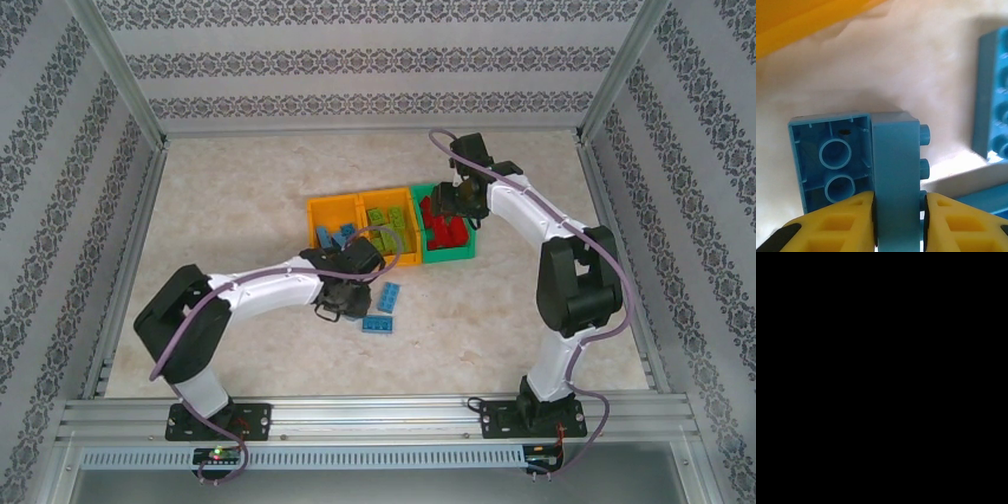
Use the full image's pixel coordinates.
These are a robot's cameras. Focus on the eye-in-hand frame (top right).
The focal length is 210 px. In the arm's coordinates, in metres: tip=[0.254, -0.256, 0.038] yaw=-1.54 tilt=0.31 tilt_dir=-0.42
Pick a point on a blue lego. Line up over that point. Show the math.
Blue lego: pixel (896, 168)
Going straight down, the gripper lands at: (900, 203)
Gap right in the image ≈ -0.002 m
Gap up in the image ≈ 0.020 m
Image right, in the arm's axes = (cos(yaw), sin(yaw)) = (cos(-1.54), sin(-1.54)) = (0.031, -1.000)
Image up, in the arm's axes = (-sin(yaw), cos(yaw)) = (1.000, 0.031)
Move = gap right × image right + gap up × image up = -0.002 × (0.031, -1.000) + 0.020 × (1.000, 0.031) = (0.020, 0.003) m
Goal = tip + move = (0.254, -0.256) + (0.020, 0.003) = (0.274, -0.253) m
Distance to move = √(0.020² + 0.003²) = 0.02022 m
Lined up to begin with (within 0.02 m)? 0.02022 ≥ 0.02, so no
